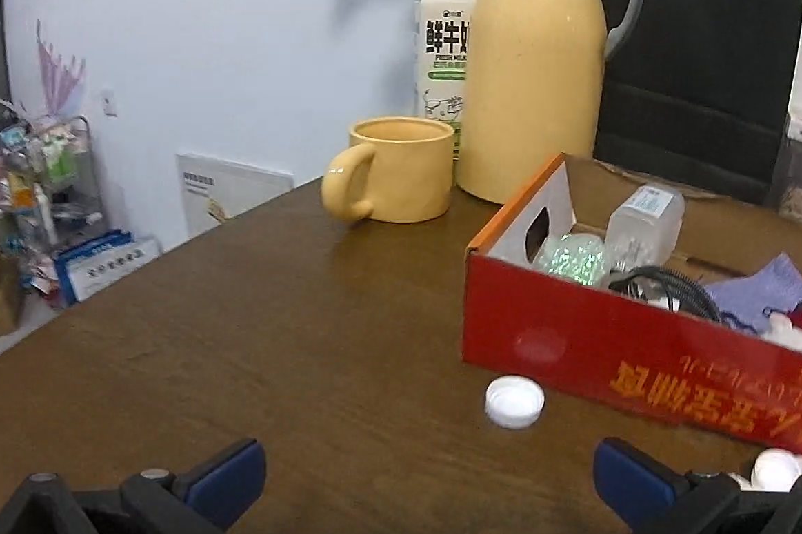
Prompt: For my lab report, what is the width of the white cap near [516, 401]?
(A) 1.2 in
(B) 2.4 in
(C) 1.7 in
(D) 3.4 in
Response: (A) 1.2 in

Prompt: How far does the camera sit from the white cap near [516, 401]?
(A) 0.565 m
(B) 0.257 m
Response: (B) 0.257 m

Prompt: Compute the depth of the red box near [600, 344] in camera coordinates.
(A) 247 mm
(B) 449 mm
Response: (A) 247 mm

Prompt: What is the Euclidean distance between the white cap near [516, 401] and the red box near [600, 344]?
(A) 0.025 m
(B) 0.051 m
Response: (B) 0.051 m

